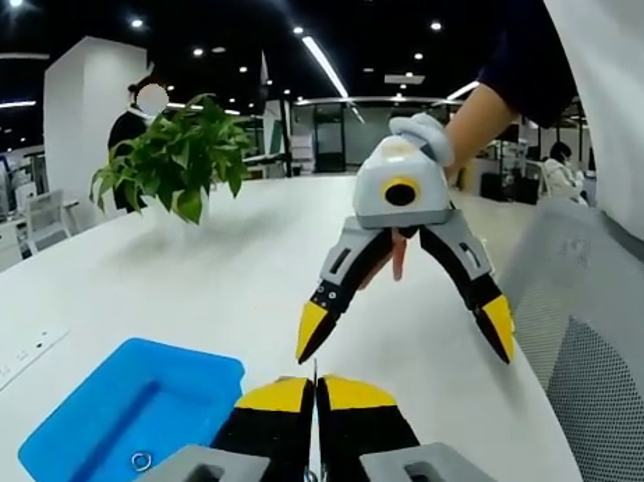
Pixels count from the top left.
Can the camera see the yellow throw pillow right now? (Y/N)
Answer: N
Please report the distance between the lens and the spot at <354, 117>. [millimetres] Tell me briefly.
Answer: Roughly 5466 mm.
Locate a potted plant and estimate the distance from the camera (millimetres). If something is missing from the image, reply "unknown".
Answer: <174, 160>, 494 mm
